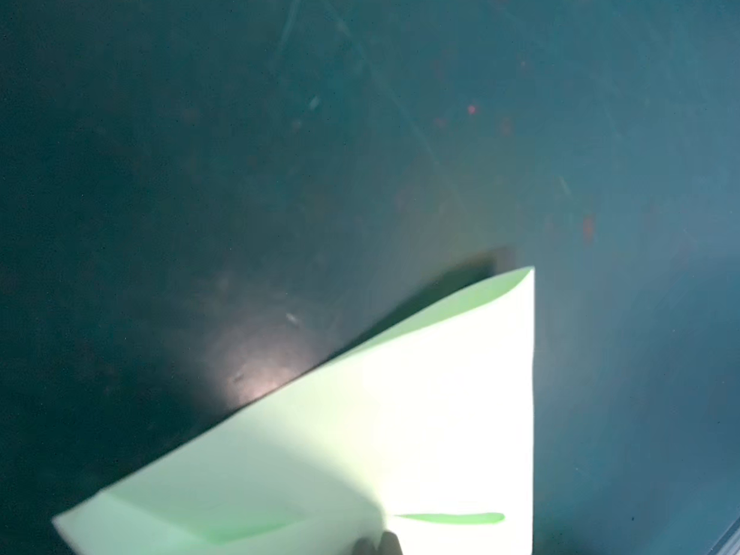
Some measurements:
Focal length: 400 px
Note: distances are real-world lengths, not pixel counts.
what is distance between the spot at pixel (736, 184) and the spot at pixel (659, 516)
=> It comes to 6.8 inches.
dist the spot at pixel (734, 75) to the spot at pixel (225, 539)?
=> It comes to 7.6 inches.
Measure the straight-line distance from the spot at pixel (537, 488) to the spot at pixel (630, 74).
=> The distance is about 4.6 inches.
Estimate the camera's range to the spot at pixel (736, 184).
=> Around 6.3 inches.
Is the spot at pixel (630, 74) in excess of 2 inches from the lens?
=> yes
